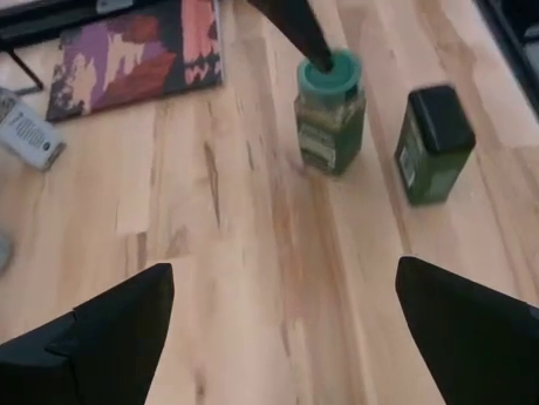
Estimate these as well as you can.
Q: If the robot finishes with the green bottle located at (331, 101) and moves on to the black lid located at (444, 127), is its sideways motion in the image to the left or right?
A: Right.
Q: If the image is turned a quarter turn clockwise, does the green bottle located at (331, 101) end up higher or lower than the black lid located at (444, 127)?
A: Higher.
